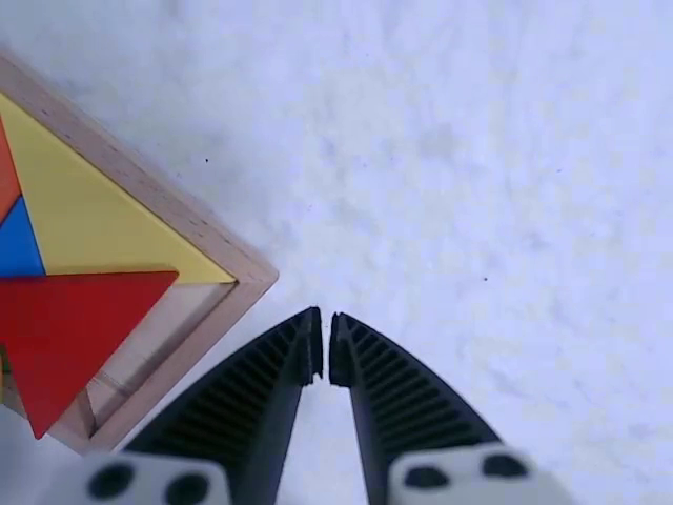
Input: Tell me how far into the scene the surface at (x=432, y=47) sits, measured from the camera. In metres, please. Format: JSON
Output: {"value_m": 0.144}
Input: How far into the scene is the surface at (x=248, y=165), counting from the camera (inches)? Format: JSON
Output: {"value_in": 6.3}
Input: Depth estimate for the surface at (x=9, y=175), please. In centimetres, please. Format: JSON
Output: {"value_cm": 15.4}
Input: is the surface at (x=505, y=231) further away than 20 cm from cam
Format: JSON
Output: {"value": false}
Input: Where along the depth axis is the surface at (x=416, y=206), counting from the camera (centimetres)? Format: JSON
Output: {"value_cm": 16.3}
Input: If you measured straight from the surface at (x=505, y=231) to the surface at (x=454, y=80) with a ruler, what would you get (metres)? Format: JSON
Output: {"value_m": 0.054}
